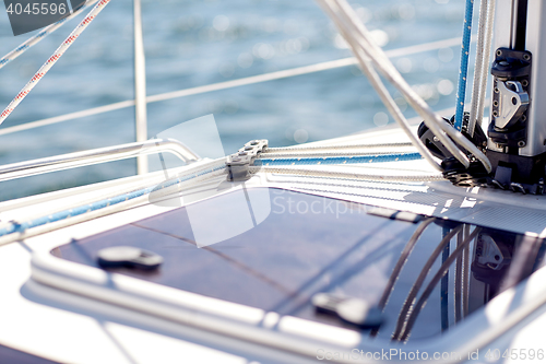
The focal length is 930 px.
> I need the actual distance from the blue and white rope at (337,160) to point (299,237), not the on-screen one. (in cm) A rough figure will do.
Straight line: 59 centimeters.
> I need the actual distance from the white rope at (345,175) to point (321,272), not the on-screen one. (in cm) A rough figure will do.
Straight line: 72 centimeters.
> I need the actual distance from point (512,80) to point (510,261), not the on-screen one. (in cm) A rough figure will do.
Straight line: 65 centimeters.
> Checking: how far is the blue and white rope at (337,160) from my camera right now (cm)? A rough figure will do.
About 319 centimeters from the camera.
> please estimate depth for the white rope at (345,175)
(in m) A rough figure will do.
Somewhere near 3.10 meters.
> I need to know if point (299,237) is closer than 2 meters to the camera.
no
